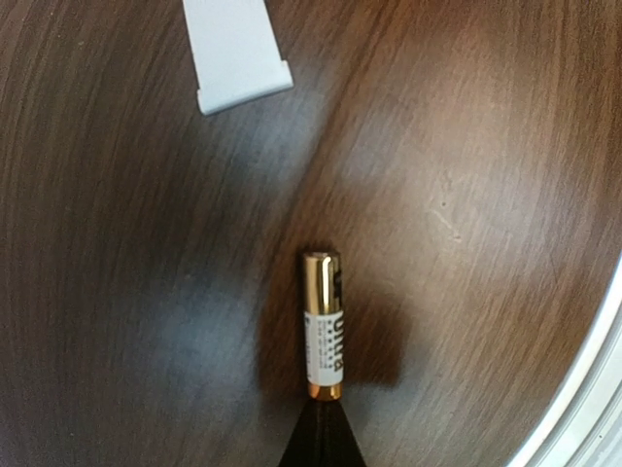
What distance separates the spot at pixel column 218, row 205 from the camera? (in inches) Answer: 3.5
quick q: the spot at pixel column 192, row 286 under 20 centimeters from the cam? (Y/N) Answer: Y
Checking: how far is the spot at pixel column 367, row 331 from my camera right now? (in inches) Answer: 3.7
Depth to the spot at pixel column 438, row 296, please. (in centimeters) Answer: 9.1
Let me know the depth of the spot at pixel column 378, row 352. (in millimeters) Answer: 94
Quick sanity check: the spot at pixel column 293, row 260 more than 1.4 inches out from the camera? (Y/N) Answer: Y
